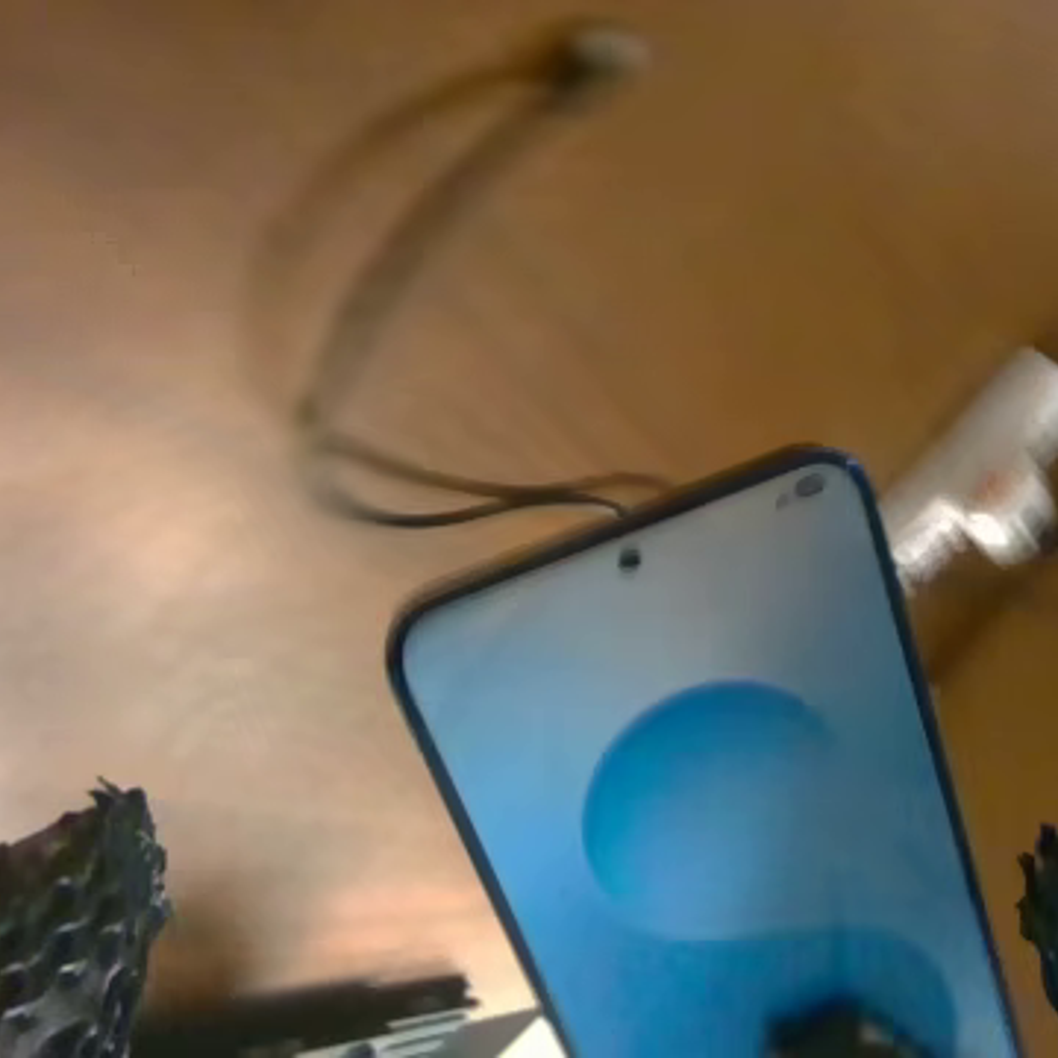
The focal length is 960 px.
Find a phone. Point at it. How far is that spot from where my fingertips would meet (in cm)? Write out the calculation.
Where the fingertips would meet: pixel (603, 868), depth ≈ 9.5 cm
Phone: pixel (659, 686), depth ≈ 14.3 cm
Ahead = object depth - fingertip depth = 14.3 - 9.5 = 4.8 cm
Right of the fingertips ≈ 0.8 cm
Down from the fingertips ≈ -1.0 cm
Straight-line distance = √(ahead² + right² + down²) = √(4.8² + 0.8² + (-1.0)²) = 5.0 cm
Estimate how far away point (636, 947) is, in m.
0.153
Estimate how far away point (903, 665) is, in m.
0.151
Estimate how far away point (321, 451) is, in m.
0.279
